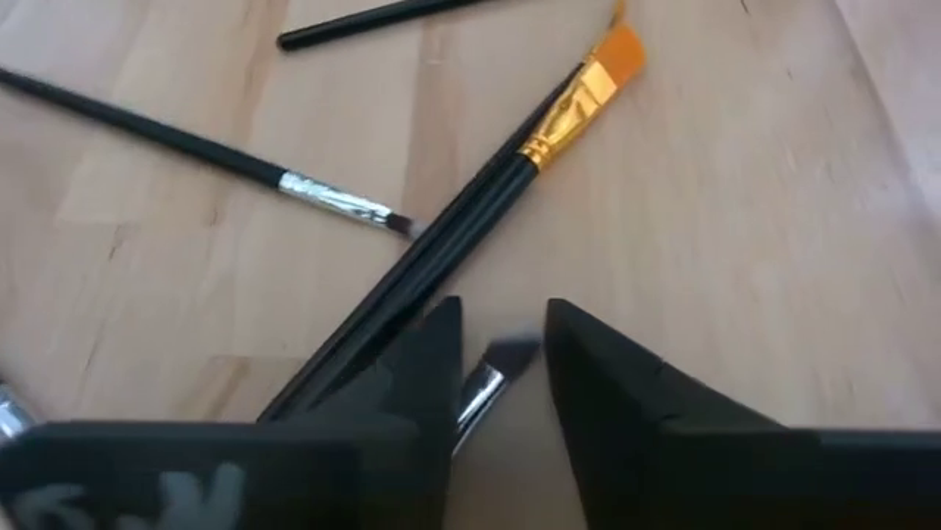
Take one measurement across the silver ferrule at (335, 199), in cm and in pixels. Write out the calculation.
Physical size ~ 2.6 cm
Edge pixels: (280, 179), (386, 219)
Size in the image = sqrt((386 - 280)**2 + (219 - 179)**2) = 113 px
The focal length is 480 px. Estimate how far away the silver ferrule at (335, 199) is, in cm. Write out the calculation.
Depth = focal length * physical size / size in the image = 480 * 2.6 / 113 = 11.0 cm
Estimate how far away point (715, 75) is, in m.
0.126
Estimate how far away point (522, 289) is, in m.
0.100
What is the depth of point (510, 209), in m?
0.107
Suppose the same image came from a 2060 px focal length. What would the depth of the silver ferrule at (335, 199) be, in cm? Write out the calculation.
Depth = focal length * physical size / size in the image = 2060 * 2.6 / 113 = 47.4 cm
